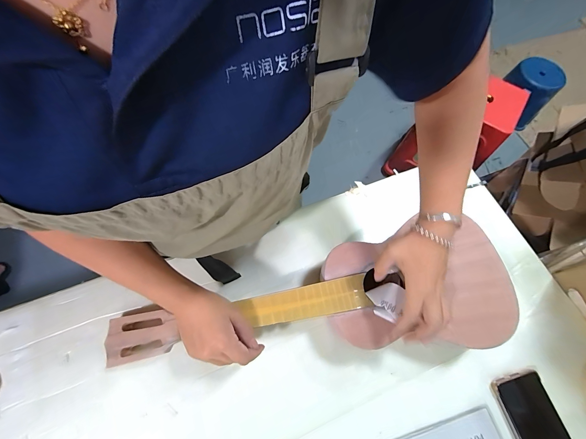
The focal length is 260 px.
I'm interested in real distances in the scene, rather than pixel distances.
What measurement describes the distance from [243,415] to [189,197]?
378mm

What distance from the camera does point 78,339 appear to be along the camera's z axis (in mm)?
399

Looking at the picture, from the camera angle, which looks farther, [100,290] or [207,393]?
[100,290]

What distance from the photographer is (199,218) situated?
19.3 cm

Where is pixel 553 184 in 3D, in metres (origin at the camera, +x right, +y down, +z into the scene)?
(0.656, -0.088, 0.661)

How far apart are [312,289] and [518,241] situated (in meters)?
0.42

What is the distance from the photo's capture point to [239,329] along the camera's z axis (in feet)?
1.11

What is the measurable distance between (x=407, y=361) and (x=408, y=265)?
18.6cm

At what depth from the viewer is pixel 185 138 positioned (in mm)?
143

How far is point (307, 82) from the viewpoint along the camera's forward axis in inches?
6.07

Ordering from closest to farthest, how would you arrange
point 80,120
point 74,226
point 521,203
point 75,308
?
point 80,120 → point 74,226 → point 75,308 → point 521,203

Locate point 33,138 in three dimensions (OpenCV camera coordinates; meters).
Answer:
(-0.127, -0.040, 0.129)

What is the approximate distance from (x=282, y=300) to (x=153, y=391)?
232mm

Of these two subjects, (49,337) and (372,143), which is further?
(372,143)

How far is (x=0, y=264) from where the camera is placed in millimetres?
1045

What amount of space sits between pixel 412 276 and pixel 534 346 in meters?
0.29

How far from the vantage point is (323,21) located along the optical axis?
133 mm

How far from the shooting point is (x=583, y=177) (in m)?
0.62

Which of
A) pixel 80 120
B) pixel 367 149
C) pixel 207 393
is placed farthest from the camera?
pixel 367 149

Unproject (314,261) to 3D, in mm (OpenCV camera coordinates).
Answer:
(38, 74, 463)

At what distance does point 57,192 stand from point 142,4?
0.11 metres

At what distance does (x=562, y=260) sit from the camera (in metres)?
0.53

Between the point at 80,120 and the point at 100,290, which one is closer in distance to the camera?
the point at 80,120
